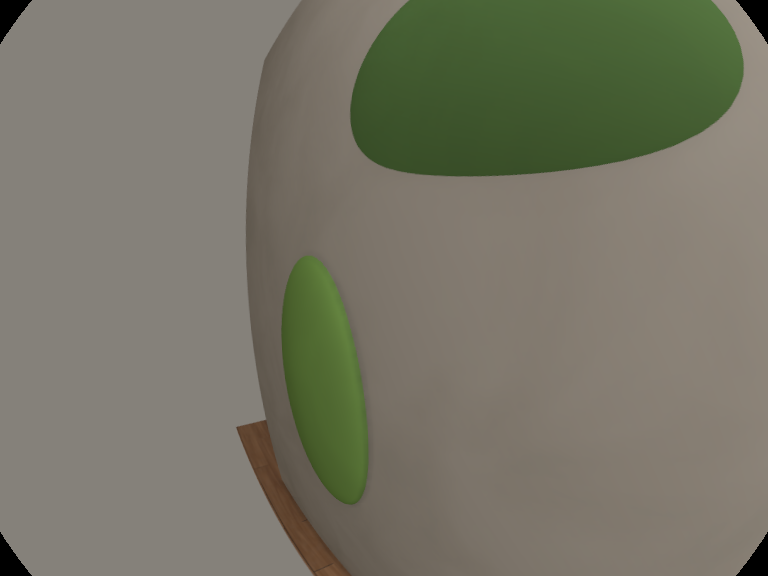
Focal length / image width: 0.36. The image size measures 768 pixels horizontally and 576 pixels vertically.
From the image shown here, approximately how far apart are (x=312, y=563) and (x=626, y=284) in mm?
1861

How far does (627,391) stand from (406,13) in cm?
64.8

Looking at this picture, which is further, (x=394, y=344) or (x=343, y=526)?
(x=343, y=526)

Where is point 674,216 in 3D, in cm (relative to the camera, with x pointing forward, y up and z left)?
(13.4, 6.2, -25.0)

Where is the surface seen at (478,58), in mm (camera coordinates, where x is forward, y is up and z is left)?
(236, 278, -115)

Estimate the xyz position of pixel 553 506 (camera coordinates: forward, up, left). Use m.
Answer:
(0.223, -0.280, -0.217)

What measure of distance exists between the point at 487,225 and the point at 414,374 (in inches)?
9.87

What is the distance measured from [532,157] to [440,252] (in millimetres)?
171

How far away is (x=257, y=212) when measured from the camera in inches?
45.19

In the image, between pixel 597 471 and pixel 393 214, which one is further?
pixel 393 214

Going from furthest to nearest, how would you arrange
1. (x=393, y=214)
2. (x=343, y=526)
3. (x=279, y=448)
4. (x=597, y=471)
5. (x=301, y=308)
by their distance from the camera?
(x=279, y=448), (x=343, y=526), (x=301, y=308), (x=393, y=214), (x=597, y=471)

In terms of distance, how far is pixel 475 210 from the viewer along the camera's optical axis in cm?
30.7

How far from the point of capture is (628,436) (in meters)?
0.168

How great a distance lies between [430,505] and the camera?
1.323 ft

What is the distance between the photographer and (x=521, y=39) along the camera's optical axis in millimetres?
187

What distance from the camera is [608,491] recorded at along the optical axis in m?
0.171

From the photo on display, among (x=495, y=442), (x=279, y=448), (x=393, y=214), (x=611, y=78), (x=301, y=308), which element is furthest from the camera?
(x=279, y=448)

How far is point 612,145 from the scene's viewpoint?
166 mm

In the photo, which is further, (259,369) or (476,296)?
(259,369)

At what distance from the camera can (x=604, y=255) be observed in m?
0.196

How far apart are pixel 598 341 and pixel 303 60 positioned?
3.623 feet

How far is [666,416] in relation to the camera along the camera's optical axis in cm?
13.8

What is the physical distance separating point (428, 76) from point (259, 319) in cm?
124.9
